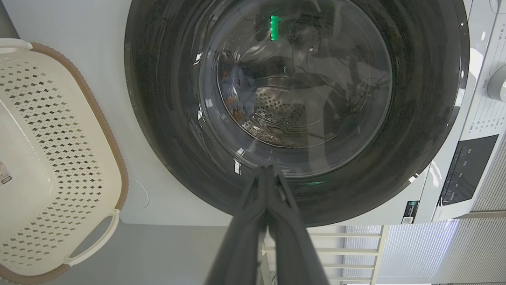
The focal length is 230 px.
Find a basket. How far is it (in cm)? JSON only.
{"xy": [52, 178], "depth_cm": 36.3}
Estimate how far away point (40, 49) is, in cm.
26.7
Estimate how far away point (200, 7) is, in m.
0.281
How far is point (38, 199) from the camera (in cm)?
33.0
